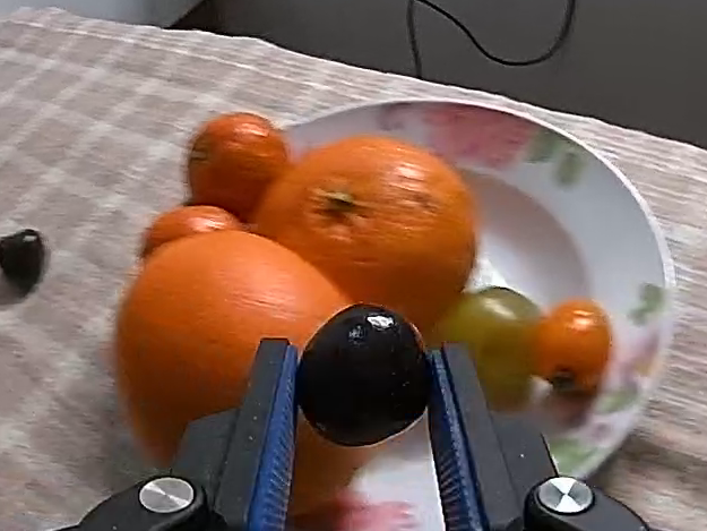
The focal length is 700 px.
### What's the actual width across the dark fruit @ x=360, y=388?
around 2.5 cm

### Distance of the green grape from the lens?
around 20.3 cm

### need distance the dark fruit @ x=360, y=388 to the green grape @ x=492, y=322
around 9.7 cm

